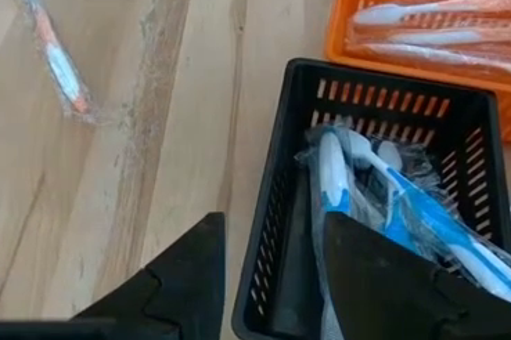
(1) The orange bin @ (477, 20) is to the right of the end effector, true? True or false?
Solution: true
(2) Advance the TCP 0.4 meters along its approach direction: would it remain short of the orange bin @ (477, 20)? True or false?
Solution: false
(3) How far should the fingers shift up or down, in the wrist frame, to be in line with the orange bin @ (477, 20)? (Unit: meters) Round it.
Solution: up: 0.04 meters
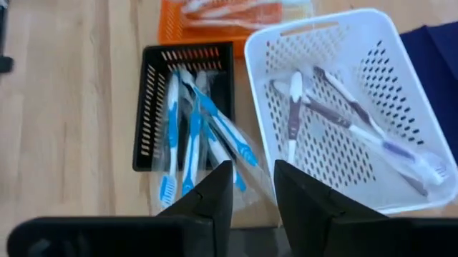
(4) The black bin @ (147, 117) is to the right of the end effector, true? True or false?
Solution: false
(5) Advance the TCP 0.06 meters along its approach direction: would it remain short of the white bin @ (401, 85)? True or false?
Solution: true
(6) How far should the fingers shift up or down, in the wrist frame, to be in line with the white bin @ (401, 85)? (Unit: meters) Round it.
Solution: up: 0.02 meters
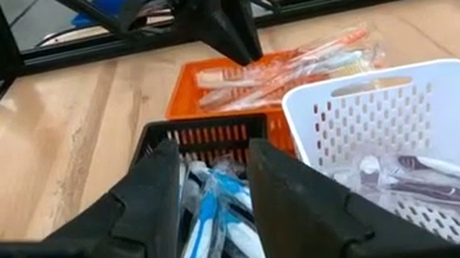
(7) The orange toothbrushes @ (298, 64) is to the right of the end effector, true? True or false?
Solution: true
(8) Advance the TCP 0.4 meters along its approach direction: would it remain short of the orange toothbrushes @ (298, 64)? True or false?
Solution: false
